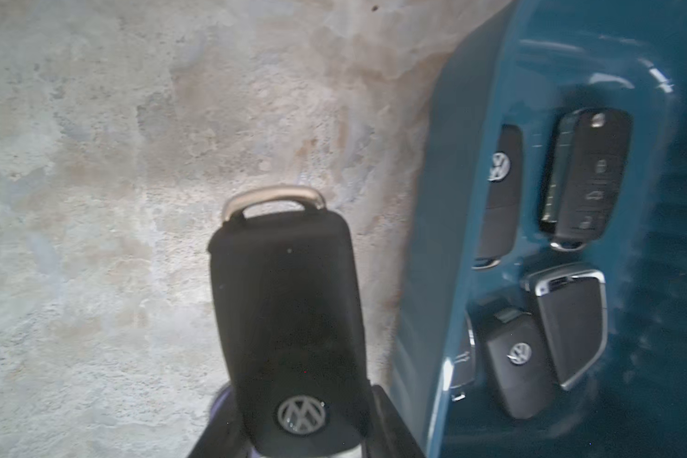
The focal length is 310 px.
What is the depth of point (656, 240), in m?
0.177
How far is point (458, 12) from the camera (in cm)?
14.9
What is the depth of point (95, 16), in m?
0.129
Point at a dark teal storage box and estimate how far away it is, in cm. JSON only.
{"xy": [633, 24], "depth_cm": 14.9}
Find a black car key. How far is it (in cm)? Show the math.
Pixel: (593, 131)
Endpoints: (551, 172), (620, 185)
Apparent size = √((620 − 551)² + (185 − 172)²) = 70 px
Actual size ≈ 3.3 cm
Distance = focal length × actual size / apparent size = 310 × 3.3 / 70 = 14.6 cm
